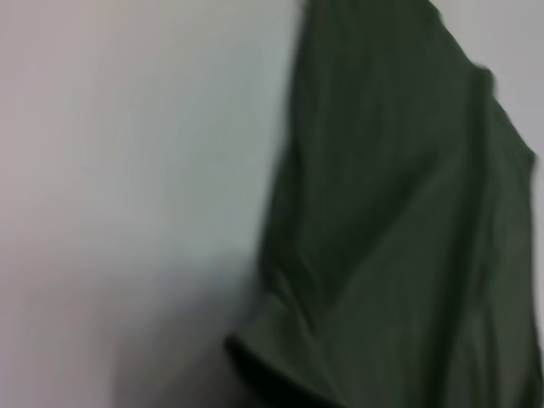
The distance from the camera to point (x=249, y=272) is 30.0 cm.
Looking at point (x=210, y=223) and point (x=51, y=125), what sits nearer the lens is point (x=51, y=125).
The camera's distance to point (x=303, y=222) is greater than its distance to point (x=280, y=361) by 4.8 cm.
The image puts point (x=484, y=248) at a depth of 54.4 cm.
The camera sees point (x=249, y=198) at a depth of 31.3 cm.
The distance separating point (x=249, y=272) and point (x=280, y=361) is roughly 5.3 cm.
